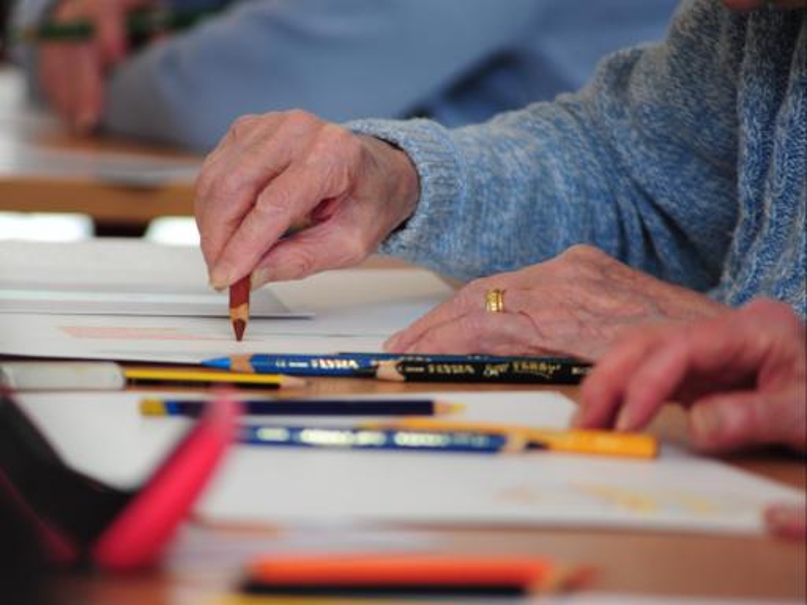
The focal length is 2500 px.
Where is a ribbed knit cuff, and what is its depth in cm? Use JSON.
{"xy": [429, 174], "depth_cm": 166.7}
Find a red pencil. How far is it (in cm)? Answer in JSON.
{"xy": [240, 306], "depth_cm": 147.6}
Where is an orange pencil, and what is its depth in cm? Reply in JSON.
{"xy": [409, 575], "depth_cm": 97.7}
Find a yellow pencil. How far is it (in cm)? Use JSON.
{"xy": [542, 437], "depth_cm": 119.6}
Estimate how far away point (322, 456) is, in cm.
116.1
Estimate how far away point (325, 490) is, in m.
1.109
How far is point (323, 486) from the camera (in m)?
1.115
